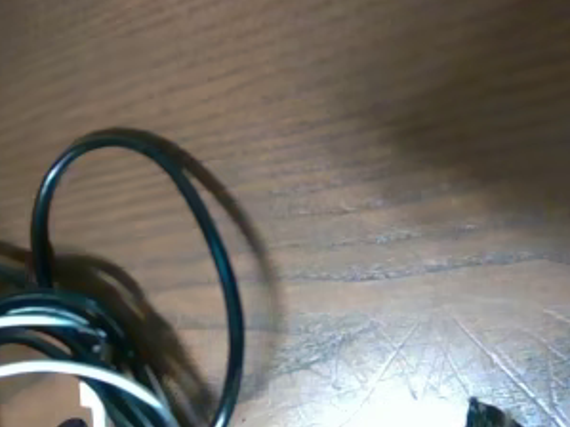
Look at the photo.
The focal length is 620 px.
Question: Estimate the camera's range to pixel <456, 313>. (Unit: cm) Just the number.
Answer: 16.6

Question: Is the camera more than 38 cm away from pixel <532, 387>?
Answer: no

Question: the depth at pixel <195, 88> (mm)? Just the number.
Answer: 191

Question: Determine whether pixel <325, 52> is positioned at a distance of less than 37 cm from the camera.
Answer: yes

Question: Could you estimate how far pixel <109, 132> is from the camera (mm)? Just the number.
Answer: 202

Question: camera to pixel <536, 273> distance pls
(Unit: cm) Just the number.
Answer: 15.8

